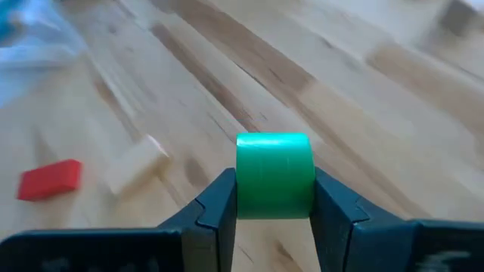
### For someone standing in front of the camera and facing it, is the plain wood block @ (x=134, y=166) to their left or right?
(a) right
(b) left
(a) right

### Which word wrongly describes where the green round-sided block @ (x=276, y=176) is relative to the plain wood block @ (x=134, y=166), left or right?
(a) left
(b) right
(a) left

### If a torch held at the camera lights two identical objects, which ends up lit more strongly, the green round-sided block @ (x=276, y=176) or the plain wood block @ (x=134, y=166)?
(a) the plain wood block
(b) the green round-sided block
(b) the green round-sided block

